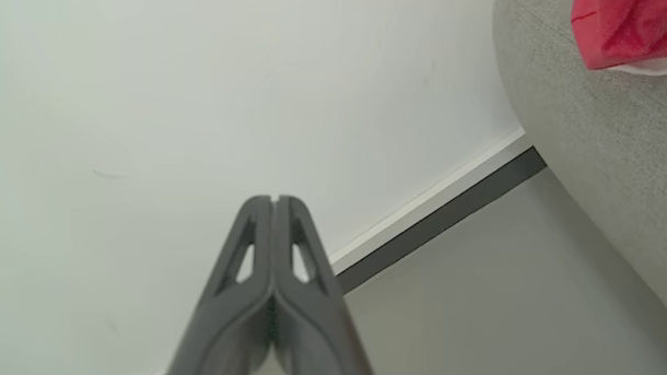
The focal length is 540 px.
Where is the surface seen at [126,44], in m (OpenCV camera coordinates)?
(-0.219, -0.152, 0.540)

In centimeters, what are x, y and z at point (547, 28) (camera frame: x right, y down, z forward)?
(13.6, -10.2, 35.3)

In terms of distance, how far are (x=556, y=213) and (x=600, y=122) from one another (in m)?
0.376

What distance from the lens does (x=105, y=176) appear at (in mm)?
626

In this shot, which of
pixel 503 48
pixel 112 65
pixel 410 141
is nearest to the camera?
pixel 503 48

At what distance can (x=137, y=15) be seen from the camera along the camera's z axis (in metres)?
0.525

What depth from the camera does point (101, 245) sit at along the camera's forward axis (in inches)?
26.94

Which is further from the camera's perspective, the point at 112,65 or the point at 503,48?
the point at 112,65

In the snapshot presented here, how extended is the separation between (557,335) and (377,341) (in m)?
0.225

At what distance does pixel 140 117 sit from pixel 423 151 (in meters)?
0.343

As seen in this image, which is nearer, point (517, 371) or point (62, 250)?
point (517, 371)

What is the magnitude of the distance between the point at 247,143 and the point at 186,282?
0.795ft

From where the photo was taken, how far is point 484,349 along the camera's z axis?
613 millimetres

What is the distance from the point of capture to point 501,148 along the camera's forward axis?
2.228 feet

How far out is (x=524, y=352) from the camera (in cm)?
58.2

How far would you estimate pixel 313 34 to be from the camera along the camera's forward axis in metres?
0.567

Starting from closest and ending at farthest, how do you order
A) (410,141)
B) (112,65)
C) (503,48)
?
1. (503,48)
2. (112,65)
3. (410,141)

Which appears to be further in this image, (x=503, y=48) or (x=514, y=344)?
(x=514, y=344)

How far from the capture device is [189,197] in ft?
2.172

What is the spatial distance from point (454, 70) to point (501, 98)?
2.90 inches

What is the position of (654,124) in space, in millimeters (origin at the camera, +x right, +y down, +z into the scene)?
(153, -31, 268)

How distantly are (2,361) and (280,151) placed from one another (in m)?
0.571

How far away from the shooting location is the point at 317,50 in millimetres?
578
